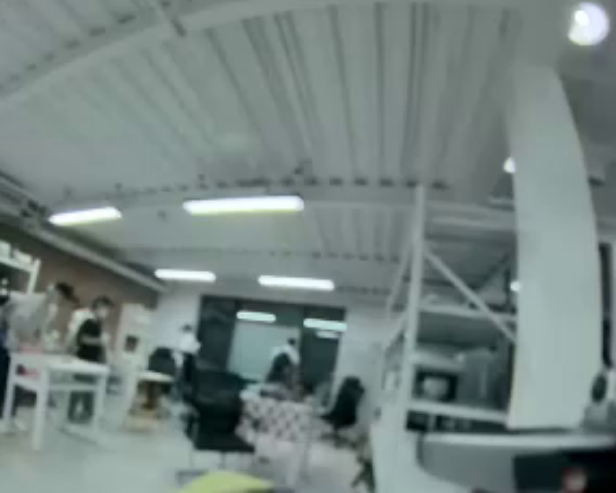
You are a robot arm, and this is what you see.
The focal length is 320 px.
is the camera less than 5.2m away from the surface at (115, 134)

yes

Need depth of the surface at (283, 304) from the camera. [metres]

Its depth is about 5.408m.

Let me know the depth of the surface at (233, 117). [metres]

It's about 2.527m away.

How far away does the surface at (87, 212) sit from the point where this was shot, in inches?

I'd estimate 135.8in.

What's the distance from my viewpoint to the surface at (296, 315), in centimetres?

Looks like 535.5cm.

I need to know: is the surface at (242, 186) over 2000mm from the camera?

yes

